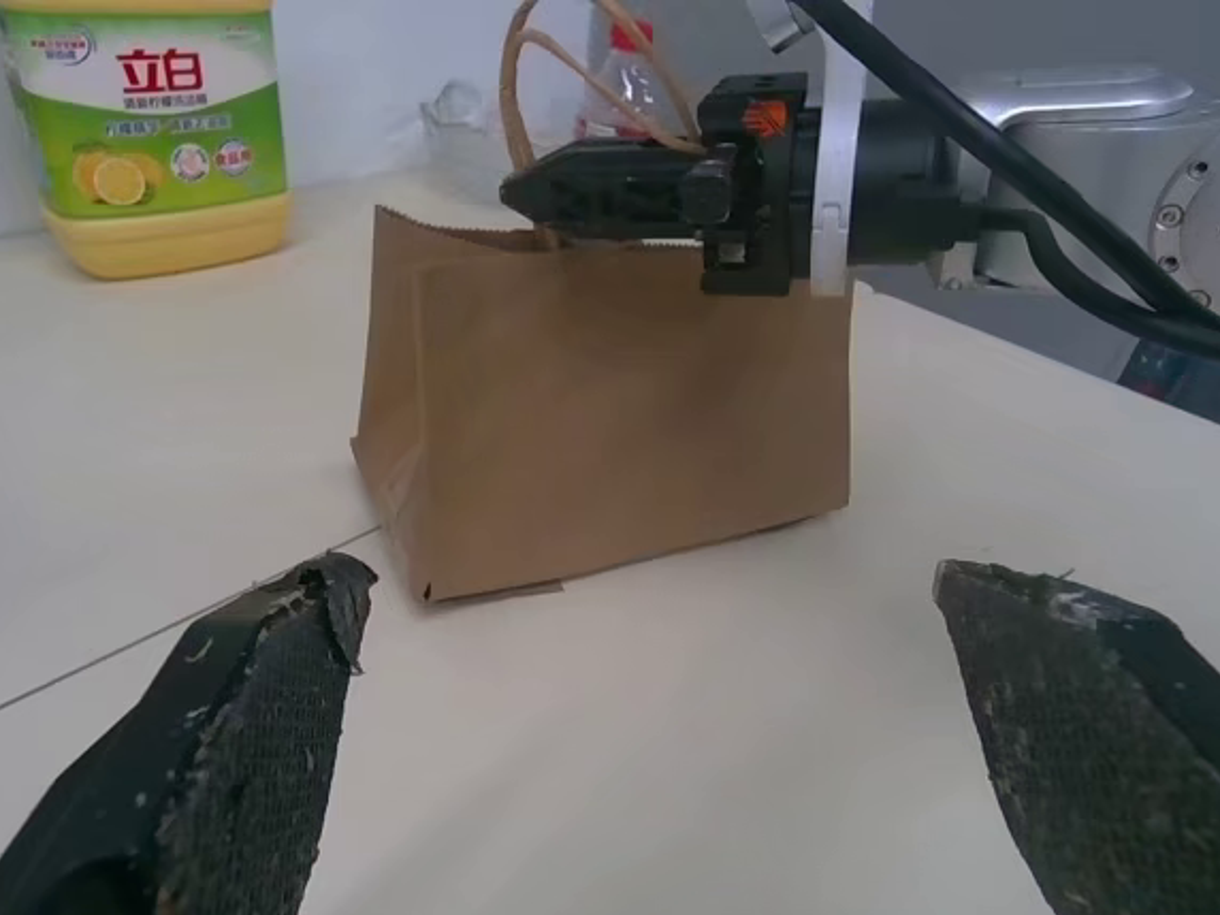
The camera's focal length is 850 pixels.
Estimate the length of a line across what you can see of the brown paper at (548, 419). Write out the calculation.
True size ≈ 20.2 cm
Edges: (363, 400), (847, 451)
Size in the image = sqrt((847 - 363)^2 + (451 - 400)^2) = 487 px
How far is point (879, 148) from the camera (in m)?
0.211
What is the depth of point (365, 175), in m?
0.721
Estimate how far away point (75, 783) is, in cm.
6.1
